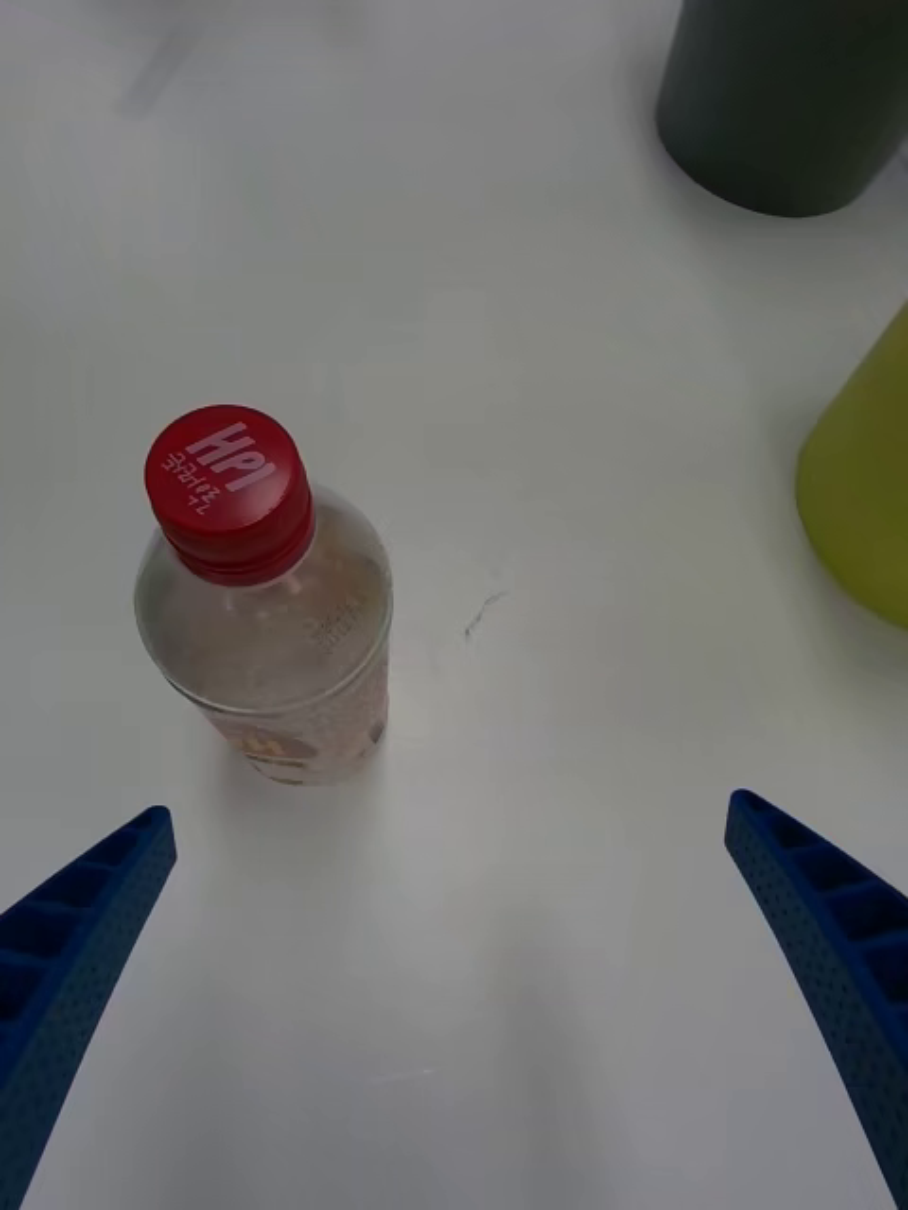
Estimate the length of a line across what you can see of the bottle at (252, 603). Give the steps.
Actual size ≈ 6.3 cm
Edge pixels: (167, 680), (355, 512)
Size in the image = √((355 - 167)² + (680 - 512)²) = 252 px
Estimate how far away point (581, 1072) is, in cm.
29.4
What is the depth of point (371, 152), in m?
0.465
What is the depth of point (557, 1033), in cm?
29.8
